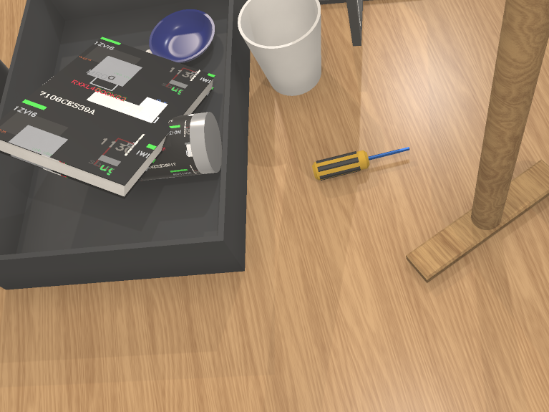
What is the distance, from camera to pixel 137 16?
794mm

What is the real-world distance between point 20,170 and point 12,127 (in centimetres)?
12.1

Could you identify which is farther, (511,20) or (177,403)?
(177,403)

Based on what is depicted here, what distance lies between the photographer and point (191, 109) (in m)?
0.663

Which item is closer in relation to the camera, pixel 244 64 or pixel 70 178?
pixel 70 178

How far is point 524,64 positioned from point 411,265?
0.252 metres

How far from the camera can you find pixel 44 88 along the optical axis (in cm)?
62.8

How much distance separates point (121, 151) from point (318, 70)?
0.235 metres

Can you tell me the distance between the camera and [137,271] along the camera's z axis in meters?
0.604

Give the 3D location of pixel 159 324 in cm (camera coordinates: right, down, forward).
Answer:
(-11.1, 11.4, 59.6)

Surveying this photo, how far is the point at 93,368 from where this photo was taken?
1.934 ft

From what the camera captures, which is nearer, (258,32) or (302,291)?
(302,291)

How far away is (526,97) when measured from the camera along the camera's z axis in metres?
0.384

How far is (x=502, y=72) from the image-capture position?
1.215ft

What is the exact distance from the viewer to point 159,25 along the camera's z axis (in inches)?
29.61

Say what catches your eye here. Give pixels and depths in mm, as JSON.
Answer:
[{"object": "screwdriver", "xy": [346, 163], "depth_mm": 610}, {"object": "cup", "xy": [282, 26], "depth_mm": 677}, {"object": "bowl", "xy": [182, 35], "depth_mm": 755}, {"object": "book", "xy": [102, 116], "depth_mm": 612}]

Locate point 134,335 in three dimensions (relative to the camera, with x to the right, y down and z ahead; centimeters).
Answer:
(-13.6, 12.5, 59.6)

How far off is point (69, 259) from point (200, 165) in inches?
6.09
